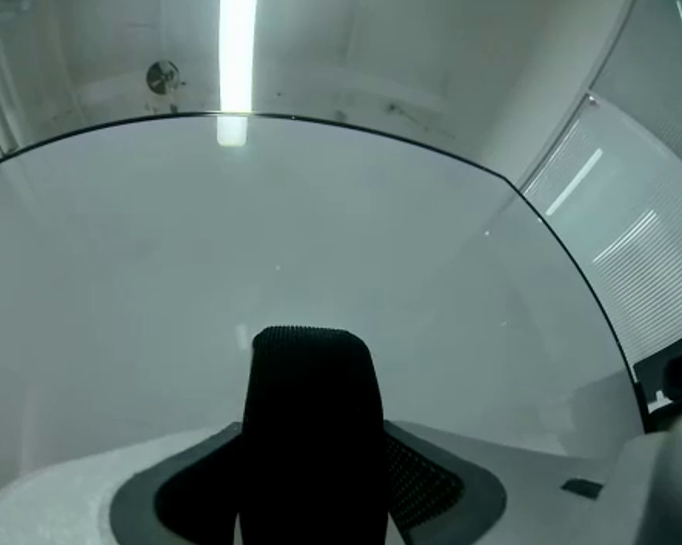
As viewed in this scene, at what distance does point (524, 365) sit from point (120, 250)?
1.057 feet

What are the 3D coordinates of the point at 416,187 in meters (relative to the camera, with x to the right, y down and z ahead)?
(0.098, -0.111, 0.297)

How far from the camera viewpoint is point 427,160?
392mm

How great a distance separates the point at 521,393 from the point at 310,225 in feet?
0.695

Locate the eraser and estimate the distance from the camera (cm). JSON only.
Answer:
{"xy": [310, 458], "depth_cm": 8.1}

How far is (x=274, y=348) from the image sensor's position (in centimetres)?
9.8

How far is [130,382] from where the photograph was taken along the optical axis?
7.6 cm

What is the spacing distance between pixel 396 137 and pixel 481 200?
7.72 inches

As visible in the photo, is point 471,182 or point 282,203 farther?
point 471,182

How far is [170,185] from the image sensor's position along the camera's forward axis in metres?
0.172

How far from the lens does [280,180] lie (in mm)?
214

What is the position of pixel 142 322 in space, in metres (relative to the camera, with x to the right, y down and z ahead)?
(-0.106, 0.024, 0.096)

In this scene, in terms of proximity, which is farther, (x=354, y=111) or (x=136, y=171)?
(x=354, y=111)

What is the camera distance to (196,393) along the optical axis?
3.37 inches

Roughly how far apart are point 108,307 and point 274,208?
0.139m

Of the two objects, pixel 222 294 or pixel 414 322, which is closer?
pixel 222 294

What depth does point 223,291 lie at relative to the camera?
0.407 feet

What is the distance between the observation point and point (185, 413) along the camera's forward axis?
0.078 meters
